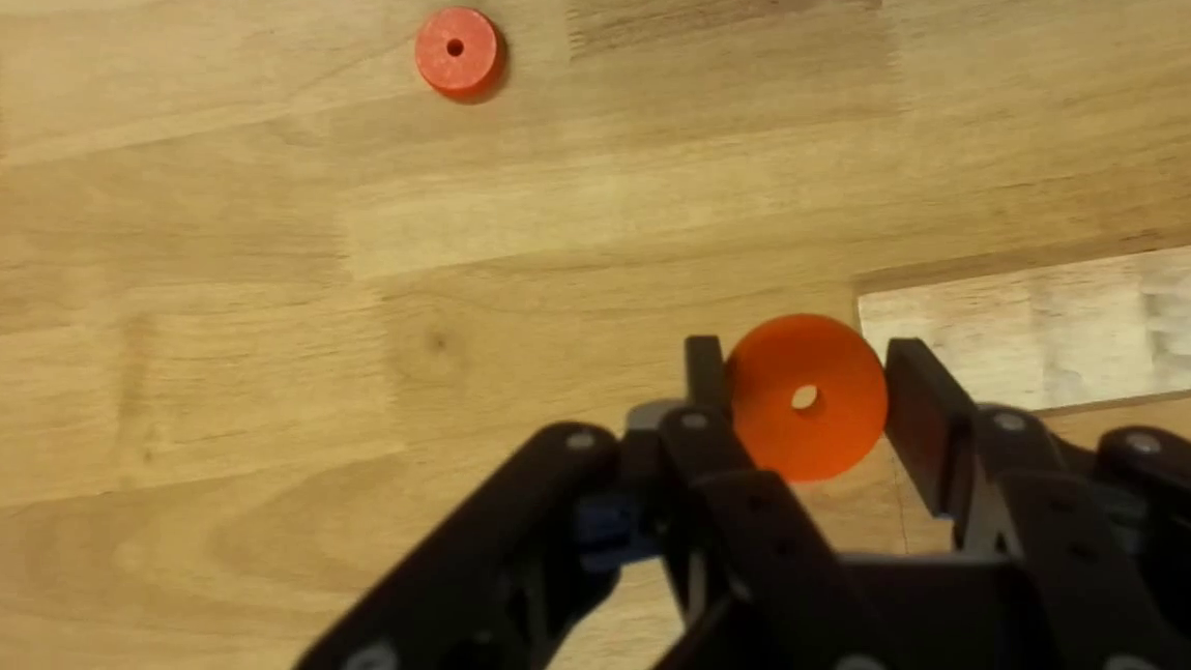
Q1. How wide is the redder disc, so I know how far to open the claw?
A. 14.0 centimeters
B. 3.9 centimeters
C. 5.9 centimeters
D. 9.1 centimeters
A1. B. 3.9 centimeters

